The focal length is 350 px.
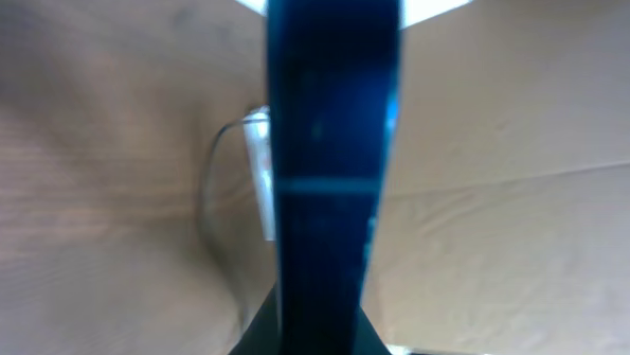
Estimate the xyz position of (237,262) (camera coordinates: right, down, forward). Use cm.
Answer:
(-10.9, 12.0, 48.6)

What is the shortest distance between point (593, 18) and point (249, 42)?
65.6 centimetres

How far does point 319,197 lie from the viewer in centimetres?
5.0

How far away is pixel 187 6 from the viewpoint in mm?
479

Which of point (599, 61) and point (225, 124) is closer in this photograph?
point (225, 124)

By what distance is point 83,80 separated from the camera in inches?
13.33

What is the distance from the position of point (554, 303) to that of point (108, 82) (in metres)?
0.915

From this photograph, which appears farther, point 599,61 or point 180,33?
point 599,61

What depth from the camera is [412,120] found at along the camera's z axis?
2.829 ft

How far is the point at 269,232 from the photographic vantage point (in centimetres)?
55.8

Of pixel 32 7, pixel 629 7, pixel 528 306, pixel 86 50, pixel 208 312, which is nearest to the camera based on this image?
pixel 32 7

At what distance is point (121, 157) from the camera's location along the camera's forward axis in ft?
1.185

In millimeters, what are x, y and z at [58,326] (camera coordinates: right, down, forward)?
(-218, 127, 289)

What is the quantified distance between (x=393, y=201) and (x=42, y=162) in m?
0.765

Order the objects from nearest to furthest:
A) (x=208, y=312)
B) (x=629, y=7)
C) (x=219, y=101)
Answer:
1. (x=208, y=312)
2. (x=219, y=101)
3. (x=629, y=7)

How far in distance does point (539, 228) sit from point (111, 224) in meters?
0.801

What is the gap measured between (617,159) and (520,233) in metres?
0.230

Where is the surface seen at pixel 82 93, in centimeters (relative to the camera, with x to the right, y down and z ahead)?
(-23.1, -8.3, 33.6)

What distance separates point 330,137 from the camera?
0.153 ft

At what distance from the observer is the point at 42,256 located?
28.7 cm

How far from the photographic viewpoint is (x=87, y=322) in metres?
0.308

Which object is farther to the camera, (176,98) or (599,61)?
(599,61)

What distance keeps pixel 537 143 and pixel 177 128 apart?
70.8 cm
